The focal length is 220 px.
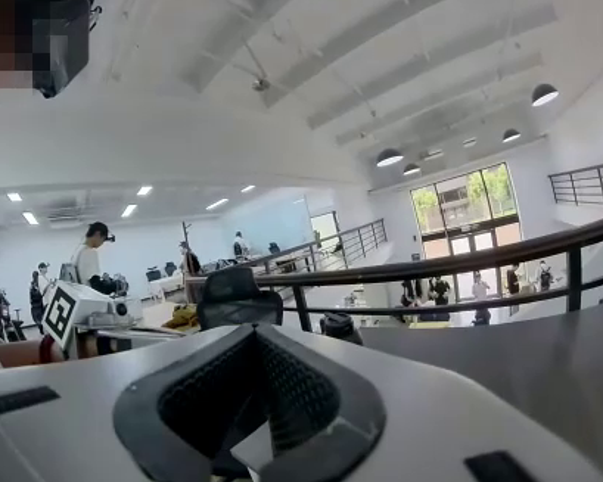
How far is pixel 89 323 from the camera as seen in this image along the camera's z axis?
6.90 inches

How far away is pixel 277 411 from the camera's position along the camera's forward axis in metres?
0.09

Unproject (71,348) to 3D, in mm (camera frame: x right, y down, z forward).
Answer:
(-242, 128, 153)

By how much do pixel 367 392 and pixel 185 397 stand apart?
63 mm

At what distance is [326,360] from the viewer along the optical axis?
0.09 meters

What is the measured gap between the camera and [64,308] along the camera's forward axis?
0.16 metres

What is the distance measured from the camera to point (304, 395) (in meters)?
0.08

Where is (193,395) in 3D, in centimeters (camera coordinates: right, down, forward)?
(-3.8, 6.0, 6.9)

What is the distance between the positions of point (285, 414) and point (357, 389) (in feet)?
0.13

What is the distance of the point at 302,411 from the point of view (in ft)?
0.27

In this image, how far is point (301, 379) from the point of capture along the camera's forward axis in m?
0.08

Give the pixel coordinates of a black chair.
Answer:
[233,294]

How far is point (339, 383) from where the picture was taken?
0.239 feet
